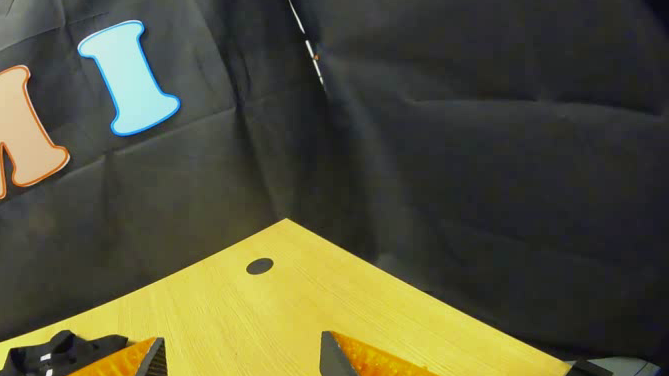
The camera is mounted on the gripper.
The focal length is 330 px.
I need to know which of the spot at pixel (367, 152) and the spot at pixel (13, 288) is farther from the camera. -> the spot at pixel (367, 152)
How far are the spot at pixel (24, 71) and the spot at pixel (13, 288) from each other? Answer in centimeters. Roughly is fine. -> 57 cm
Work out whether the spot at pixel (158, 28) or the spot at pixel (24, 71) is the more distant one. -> the spot at pixel (158, 28)
